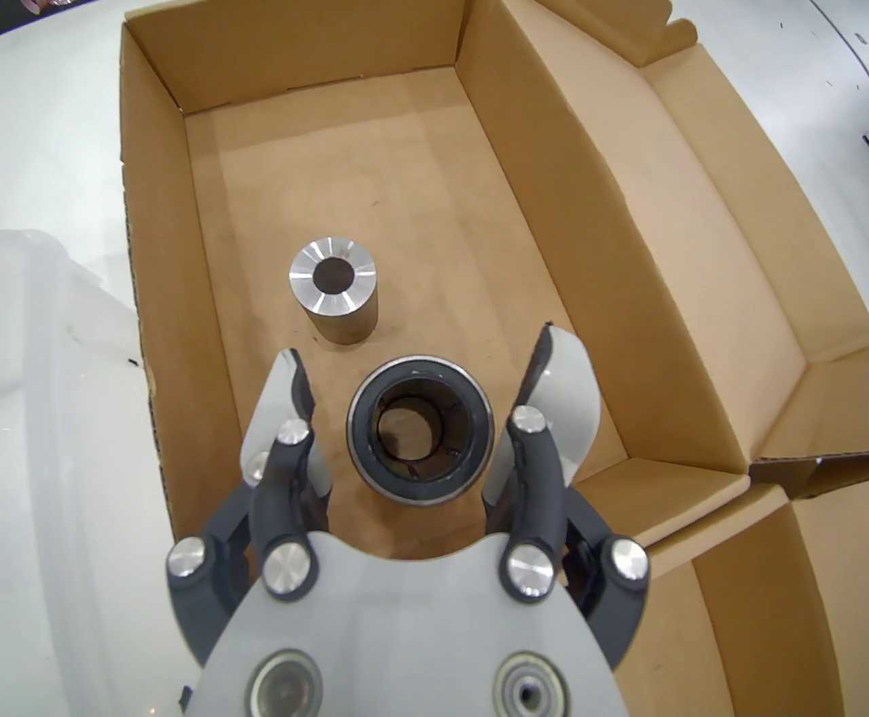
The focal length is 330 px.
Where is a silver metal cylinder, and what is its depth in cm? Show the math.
Pixel: (339, 313)
Endpoints: (306, 312), (374, 265)
Apparent span = √((374 − 306)² + (312 − 265)²) = 83 px
Actual span ≈ 3.5 cm
Distance = focal length × actual span / apparent span = 330 × 3.5 / 83 = 13.9 cm
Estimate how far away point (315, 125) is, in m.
0.217
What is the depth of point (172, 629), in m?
0.147
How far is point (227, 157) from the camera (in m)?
0.205
